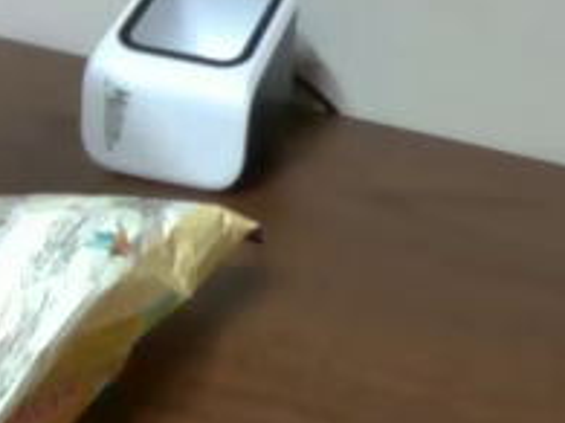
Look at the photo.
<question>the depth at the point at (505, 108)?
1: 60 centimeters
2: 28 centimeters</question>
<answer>1</answer>
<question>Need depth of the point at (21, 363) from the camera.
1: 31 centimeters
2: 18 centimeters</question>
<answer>1</answer>
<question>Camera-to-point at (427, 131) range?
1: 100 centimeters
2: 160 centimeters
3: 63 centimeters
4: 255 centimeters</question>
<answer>3</answer>
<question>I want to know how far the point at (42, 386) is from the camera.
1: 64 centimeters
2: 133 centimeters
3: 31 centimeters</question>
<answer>3</answer>
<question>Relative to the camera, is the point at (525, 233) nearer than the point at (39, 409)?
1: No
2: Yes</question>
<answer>1</answer>
